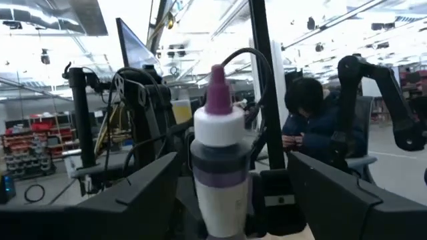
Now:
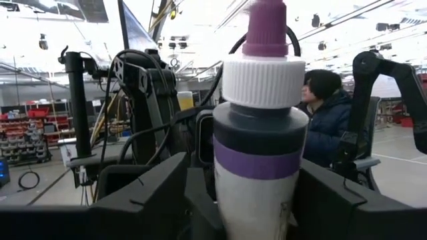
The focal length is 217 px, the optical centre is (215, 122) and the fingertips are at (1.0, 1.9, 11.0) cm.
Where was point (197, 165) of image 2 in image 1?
[188, 173]
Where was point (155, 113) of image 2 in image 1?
[153, 124]
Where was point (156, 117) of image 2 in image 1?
[154, 128]
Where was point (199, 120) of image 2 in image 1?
[187, 136]
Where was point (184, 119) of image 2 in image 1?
[178, 132]
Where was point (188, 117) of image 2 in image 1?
[181, 131]
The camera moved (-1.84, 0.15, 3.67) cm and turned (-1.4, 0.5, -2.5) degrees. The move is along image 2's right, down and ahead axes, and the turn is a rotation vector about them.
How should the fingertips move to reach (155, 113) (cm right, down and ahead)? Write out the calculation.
Match in image 1: (153, 124)
Lens distortion: small
With the camera's turn undone = (153, 124) rotated by (1.4, -0.5, 2.5) degrees = (151, 116)
Shift in x = 151 − 155 = -4 px, too small to triangulate
Depth ≈ 32.8 cm
Right of the camera = (x − centre x) × depth / focal length = (155 − 215) × 32.8 / 217 = -9.1 cm
Down from the camera = (y − centre y) × depth / focal length = (113 − 122) × 32.8 / 217 = -1.4 cm
Offset = (right, down, depth) − fingertips = (-9.1, -1.4, 32.8) − (1.0, 1.9, 11.0) = (-10.1, -3.3, 21.8) cm
Would the fingertips close on that exact spot? no
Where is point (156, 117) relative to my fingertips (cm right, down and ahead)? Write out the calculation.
Match in image 1: (154, 128)
Lens distortion: small
With the camera's turn undone = (154, 128) rotated by (1.4, -0.5, 2.5) degrees = (152, 120)
Shift in x = 152 − 156 = -4 px, too small to triangulate
Depth ≈ 32.6 cm
Right of the camera = (x − centre x) × depth / focal length = (156 − 215) × 32.6 / 217 = -8.9 cm
Down from the camera = (y − centre y) × depth / focal length = (117 − 122) × 32.6 / 217 = -0.8 cm
Offset = (right, down, depth) − fingertips = (-8.9, -0.8, 32.6) − (1.0, 1.9, 11.0) = (-9.9, -2.7, 21.6) cm
Would the fingertips close on that exact spot? no
